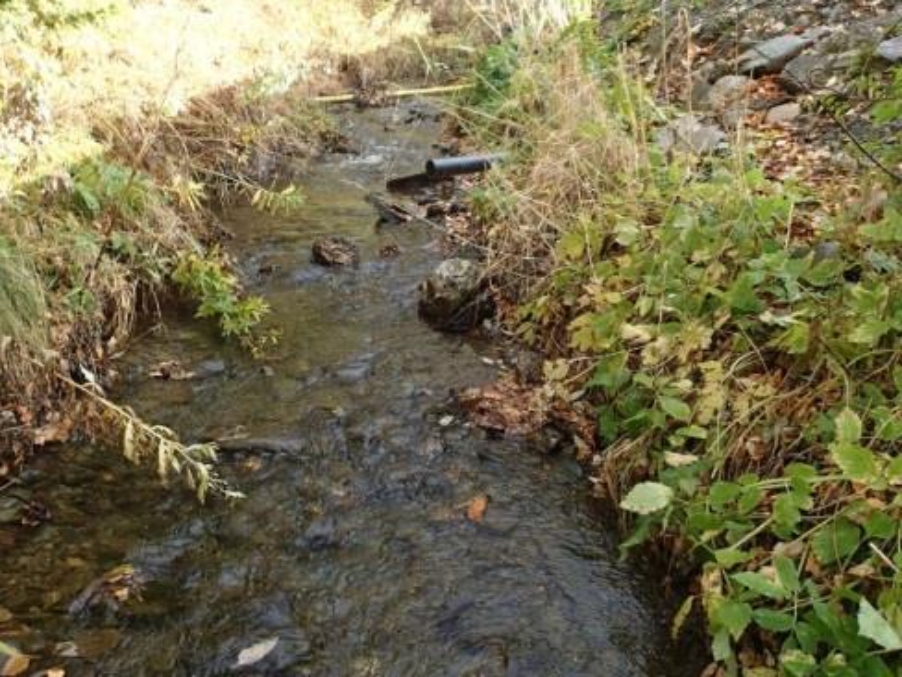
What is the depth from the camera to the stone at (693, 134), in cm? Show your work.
Edge pixels: (656, 130), (725, 137)
True size parallel to the image plane ≈ 35.6 cm
Apparent size = √((725 − 656)² + (137 − 130)²) = 69 px
Focal length ≈ 730 px
Distance from the camera = focal length × true size / apparent size = 730 × 35.6 / 69 = 376.6 cm
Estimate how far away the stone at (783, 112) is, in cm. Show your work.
Edge pixels: (764, 120), (801, 110)
True size parallel to the image plane ≈ 20.2 cm
Apparent size = √((801 − 764)² + (120 − 110)²) = 38 px
Distance from the camera = focal length × true size / apparent size = 730 × 20.2 / 38 = 388.1 cm
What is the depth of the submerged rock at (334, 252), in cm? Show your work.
Edge pixels: (310, 251), (357, 251)
True size parallel to the image plane ≈ 29.3 cm
Apparent size = 357 − 310 = 47 px
Distance from the camera = focal length × true size / apparent size = 730 × 29.3 / 47 = 455.1 cm
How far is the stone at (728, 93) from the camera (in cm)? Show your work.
Edge pixels: (710, 110), (745, 75)
True size parallel to the image plane ≈ 28.2 cm
Apparent size = √((745 − 710)² + (110 − 75)²) = 49 px
Distance from the camera = focal length × true size / apparent size = 730 × 28.2 / 49 = 420.1 cm
